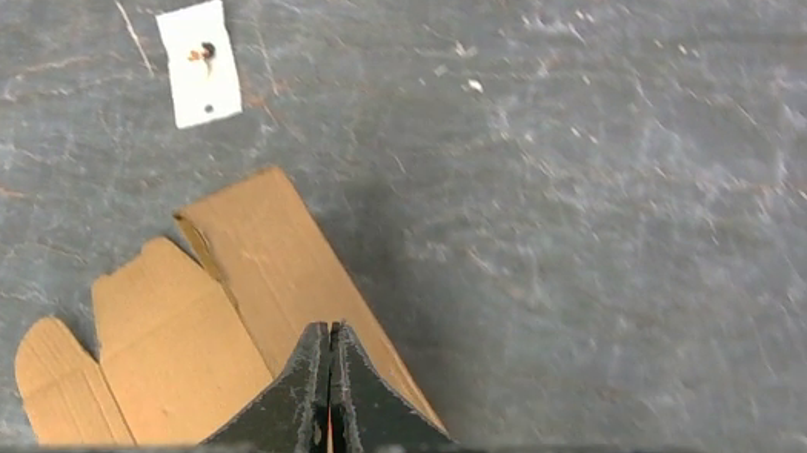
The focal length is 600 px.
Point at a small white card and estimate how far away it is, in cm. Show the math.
Position in the image: (205, 82)
Edges: (188, 9), (211, 120)
Size in the image = sqrt((211 - 188)^2 + (120 - 9)^2) = 113 px
Real size: about 7.7 cm
Distance from the camera = focal length * real size / size in the image = 600 * 7.7 / 113 = 40.9 cm
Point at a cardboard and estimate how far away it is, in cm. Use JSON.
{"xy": [194, 338], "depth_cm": 35.6}
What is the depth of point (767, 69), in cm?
32.9
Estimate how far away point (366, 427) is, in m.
0.09
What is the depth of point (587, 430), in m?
0.31
